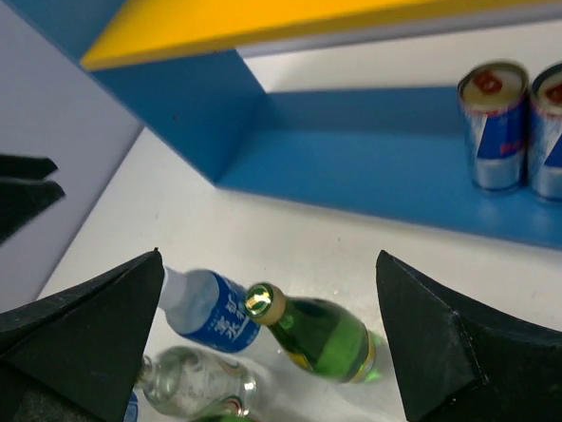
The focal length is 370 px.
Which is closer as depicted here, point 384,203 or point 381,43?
point 384,203

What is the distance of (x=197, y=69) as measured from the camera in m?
0.555

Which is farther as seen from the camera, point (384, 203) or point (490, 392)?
point (384, 203)

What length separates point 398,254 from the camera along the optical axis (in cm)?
41.8

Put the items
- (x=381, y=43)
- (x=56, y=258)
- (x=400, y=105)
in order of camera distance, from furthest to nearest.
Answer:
(x=56, y=258), (x=381, y=43), (x=400, y=105)

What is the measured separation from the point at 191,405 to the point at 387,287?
0.916ft

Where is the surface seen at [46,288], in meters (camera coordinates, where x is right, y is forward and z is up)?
(-0.474, 0.749, -0.157)

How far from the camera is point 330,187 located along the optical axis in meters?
0.502

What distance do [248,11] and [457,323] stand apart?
270mm

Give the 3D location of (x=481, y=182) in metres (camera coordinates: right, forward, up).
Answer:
(0.202, 0.375, 0.028)

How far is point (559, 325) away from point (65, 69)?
870mm

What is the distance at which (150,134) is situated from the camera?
2.757 ft

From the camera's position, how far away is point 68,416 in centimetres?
8.6

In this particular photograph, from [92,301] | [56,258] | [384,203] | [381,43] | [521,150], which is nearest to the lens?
[92,301]

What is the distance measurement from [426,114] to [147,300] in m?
0.451

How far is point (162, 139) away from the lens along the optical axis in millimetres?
534

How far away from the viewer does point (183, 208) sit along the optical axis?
651 millimetres

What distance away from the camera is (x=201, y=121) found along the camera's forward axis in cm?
57.6

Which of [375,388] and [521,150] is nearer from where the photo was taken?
[521,150]

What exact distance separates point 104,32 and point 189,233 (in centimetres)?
30.7

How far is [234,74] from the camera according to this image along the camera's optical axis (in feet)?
2.016

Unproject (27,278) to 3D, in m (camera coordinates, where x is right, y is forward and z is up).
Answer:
(-0.501, 0.729, -0.132)

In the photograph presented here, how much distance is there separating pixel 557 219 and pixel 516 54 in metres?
0.240
